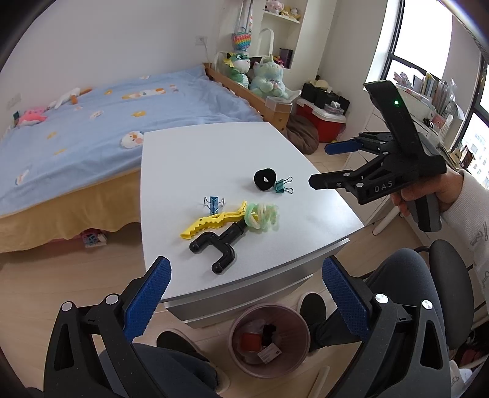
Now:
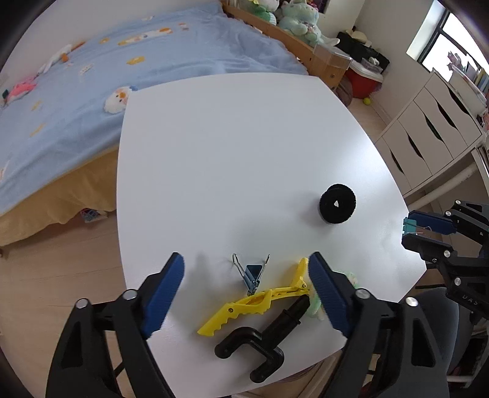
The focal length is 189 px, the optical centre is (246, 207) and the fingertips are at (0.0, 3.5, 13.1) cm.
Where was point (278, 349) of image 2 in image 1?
[231, 247]
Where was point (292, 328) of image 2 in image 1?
[240, 238]
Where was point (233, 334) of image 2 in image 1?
[202, 236]
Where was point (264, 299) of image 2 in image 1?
[220, 216]
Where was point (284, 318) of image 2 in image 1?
[234, 228]
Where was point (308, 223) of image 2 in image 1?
[249, 190]
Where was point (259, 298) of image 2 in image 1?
[218, 217]
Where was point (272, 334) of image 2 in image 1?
[226, 239]
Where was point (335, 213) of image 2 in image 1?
[265, 184]
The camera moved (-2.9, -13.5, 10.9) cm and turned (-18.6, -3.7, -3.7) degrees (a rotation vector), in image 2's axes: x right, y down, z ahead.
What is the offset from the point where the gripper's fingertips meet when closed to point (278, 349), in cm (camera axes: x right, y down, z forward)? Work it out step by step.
Same point in image 1: (231, 247)
Lens distortion: too large to triangulate
Depth ~ 11.4 cm
Right of the camera ~ 2.5 cm
Down from the camera ~ 10.9 cm
From the fingertips = (right, down, depth) - fingertips = (2.5, 10.9, 11.4) - (0.0, 3.5, 13.1) = (2.5, 7.4, -1.7) cm
If I closed now, would that point be between the fingertips? no
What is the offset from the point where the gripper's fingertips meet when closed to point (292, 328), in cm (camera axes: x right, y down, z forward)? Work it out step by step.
Same point in image 1: (240, 238)
Lens distortion: too large to triangulate
Depth ~ 12.0 cm
Right of the camera ~ 3.5 cm
Down from the camera ~ 9.3 cm
From the fingertips = (right, down, depth) - fingertips = (3.5, 9.3, 12.0) - (0.0, 3.5, 13.1) = (3.5, 5.8, -1.1) cm
If I closed now, would that point be between the fingertips? no
